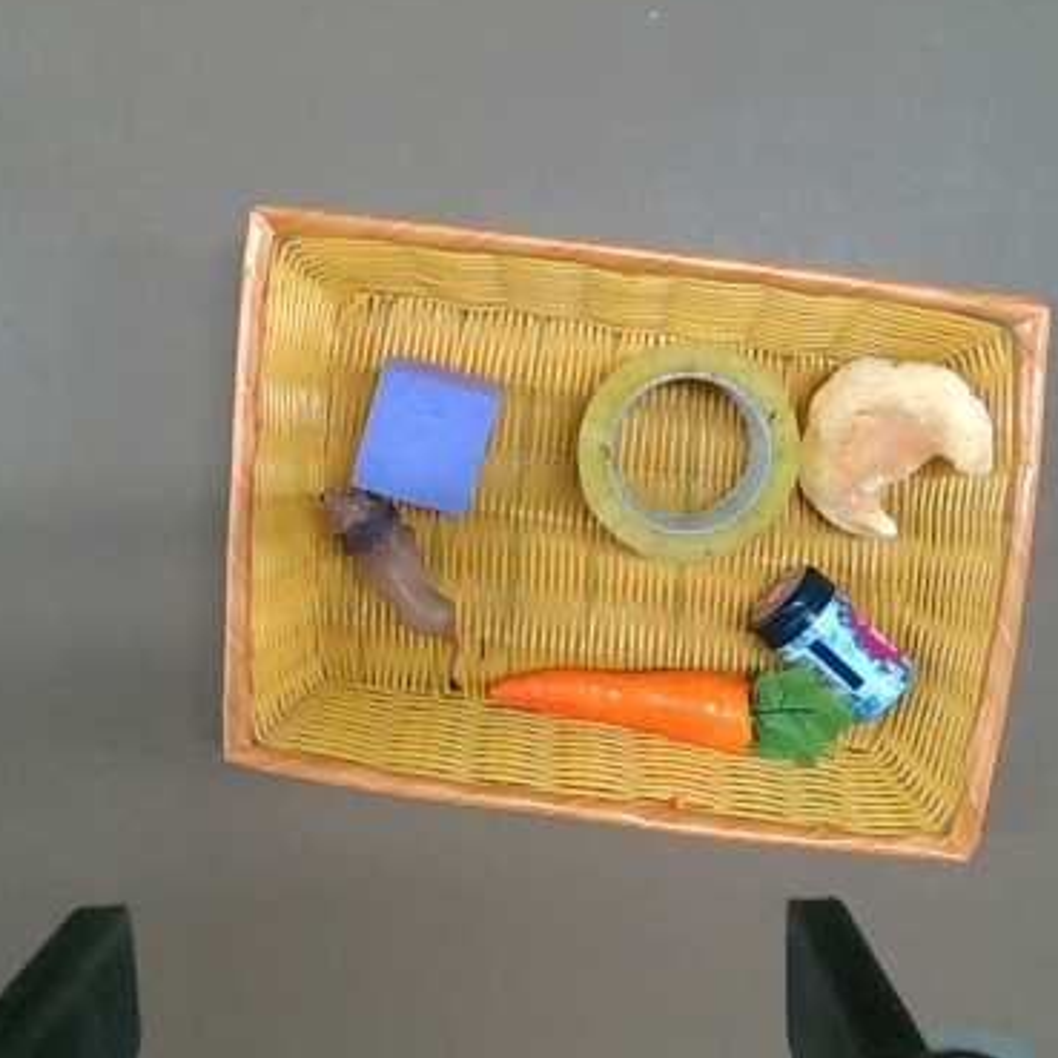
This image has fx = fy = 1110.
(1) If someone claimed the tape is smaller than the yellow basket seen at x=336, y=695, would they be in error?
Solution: no
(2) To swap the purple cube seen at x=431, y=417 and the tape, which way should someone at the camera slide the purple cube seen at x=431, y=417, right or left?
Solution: right
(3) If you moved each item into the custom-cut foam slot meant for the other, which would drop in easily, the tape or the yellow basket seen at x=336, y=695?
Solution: the tape
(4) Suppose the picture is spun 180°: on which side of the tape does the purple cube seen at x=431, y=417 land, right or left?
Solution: right
